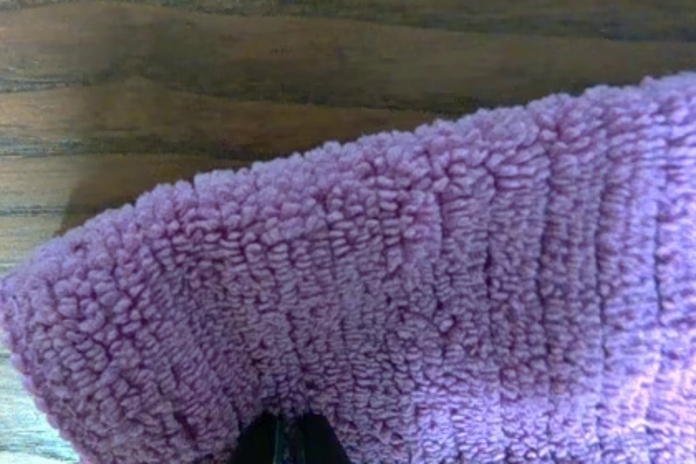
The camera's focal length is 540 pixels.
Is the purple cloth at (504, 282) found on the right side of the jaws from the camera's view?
Yes
